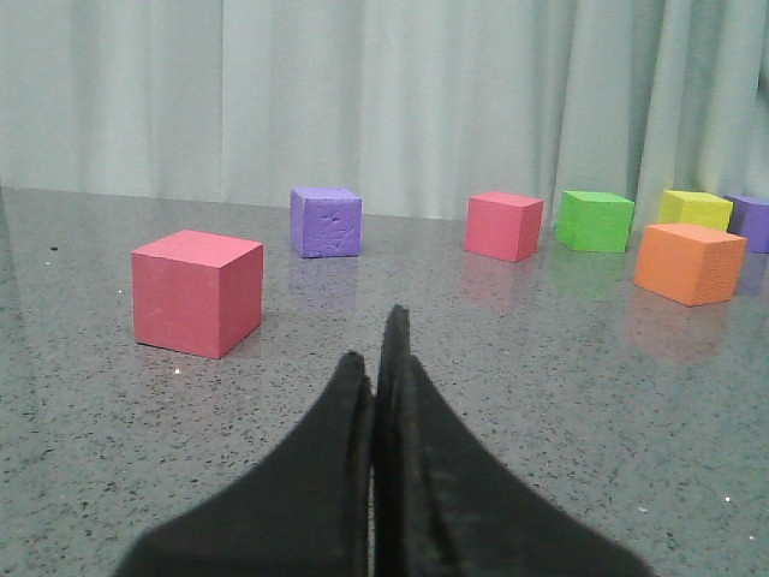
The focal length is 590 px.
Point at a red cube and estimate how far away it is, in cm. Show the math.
Location: (196, 279)
Endpoints: (133, 294), (261, 294)
Span in pixels = 261 − 133 = 128 px
Physical span ≈ 8.0 cm
Distance = focal length × physical span ÷ span in pixels = 590 × 8.0 ÷ 128 = 36.9 cm
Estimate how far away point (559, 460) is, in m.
0.292
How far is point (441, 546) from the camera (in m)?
0.062
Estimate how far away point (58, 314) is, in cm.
41.4
